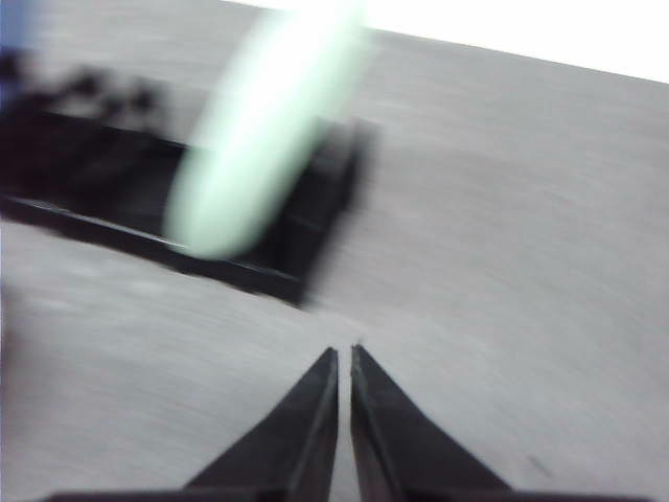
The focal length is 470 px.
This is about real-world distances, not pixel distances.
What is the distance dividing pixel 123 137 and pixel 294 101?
23.3 cm

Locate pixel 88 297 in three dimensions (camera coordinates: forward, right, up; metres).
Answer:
(0.304, -0.163, -0.031)

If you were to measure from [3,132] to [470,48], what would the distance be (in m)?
0.516

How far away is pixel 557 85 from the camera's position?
21.75 inches

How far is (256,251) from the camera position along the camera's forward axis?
0.298 m

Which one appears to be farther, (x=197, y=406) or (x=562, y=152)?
(x=562, y=152)

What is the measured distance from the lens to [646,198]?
0.416m

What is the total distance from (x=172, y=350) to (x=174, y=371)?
1.4 centimetres

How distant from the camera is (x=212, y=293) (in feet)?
1.025

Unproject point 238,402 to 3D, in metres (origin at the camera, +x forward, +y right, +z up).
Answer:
(0.262, -0.058, -0.084)

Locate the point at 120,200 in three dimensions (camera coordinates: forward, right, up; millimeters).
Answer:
(362, -170, 38)

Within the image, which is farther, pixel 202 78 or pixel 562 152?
pixel 202 78

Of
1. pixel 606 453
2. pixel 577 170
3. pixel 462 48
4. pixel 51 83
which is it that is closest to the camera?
pixel 606 453

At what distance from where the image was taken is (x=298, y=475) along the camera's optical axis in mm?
70

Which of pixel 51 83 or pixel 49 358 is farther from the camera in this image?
pixel 51 83

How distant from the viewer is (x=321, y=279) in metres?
0.327

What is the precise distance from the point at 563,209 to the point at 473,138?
0.379 feet

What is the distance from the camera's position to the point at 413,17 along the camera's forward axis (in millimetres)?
608

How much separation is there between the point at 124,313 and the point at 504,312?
0.246 m

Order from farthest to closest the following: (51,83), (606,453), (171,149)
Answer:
(51,83) > (171,149) > (606,453)

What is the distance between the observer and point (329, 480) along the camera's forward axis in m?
0.103

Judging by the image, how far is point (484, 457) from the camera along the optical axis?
25.0cm

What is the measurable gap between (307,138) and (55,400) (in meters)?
0.194
